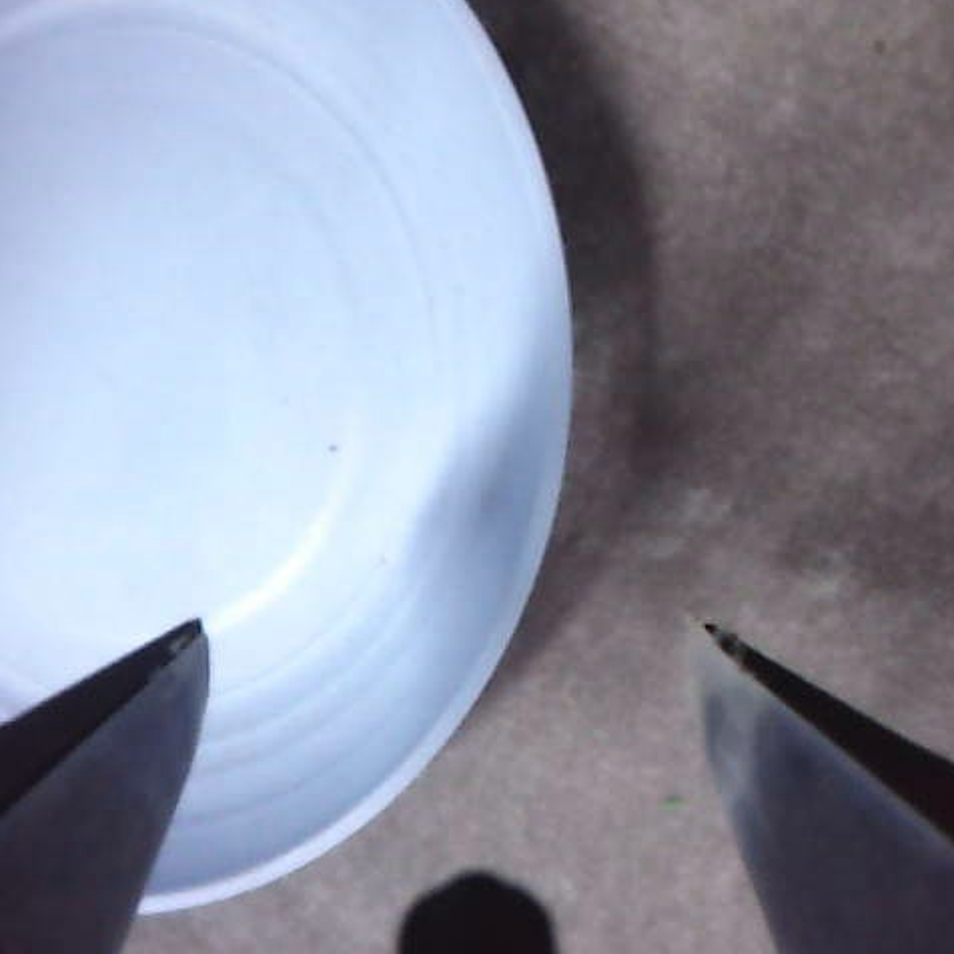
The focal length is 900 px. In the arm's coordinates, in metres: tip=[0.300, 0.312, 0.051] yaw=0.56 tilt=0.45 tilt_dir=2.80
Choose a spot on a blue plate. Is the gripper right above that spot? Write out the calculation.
Blue plate: pixel (109, 391)
Where the gripper would land: (478, 634)
Gap right in the picture: about -0.084 m
Gap up in the picture: about 0.040 m
Picture right, in the arm's axes = (cos(yaw), sin(yaw)) = (cos(0.56), sin(0.56)) = (0.847, 0.531)
Picture up, in the arm's axes = (-sin(yaw), cos(yaw)) = (-0.531, 0.847)
Move = gap right * picture right + gap up * picture up = -0.084 * (0.847, 0.531) + 0.040 * (-0.531, 0.847) = (-0.092, -0.011) m
New position = tip + move = (0.300, 0.312) + (-0.092, -0.011) = (0.208, 0.301) m
Length of the move = sqrt((-0.092)^2 + (-0.011)^2) = 0.093 m
Lined up (within 0.02 m)? 0.093 >= 0.02, so no
